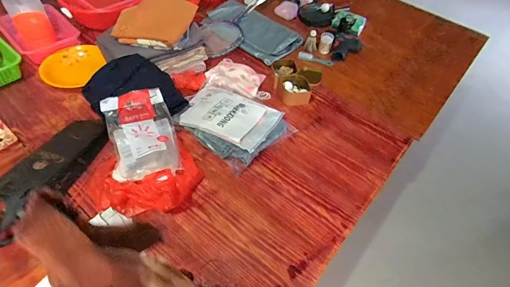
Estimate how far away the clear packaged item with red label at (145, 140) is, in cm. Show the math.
Edge pixels: (132, 91), (147, 175)
Real size ≈ 25.0 cm
Size in pixels = √((147 − 132)² + (175 − 91)²) = 85 px
Focal length ≈ 310 px
Depth = focal length × real size / size in pixels = 310 × 25.0 / 85 = 91.2 cm
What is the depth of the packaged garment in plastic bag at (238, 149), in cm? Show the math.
Edge pixels: (199, 90), (267, 148)
Real size ≈ 29.8 cm
Size in pixels = √((267 − 199)² + (148 − 90)²) = 89 px
Depth = focal length × real size / size in pixels = 310 × 29.8 / 89 = 103.8 cm
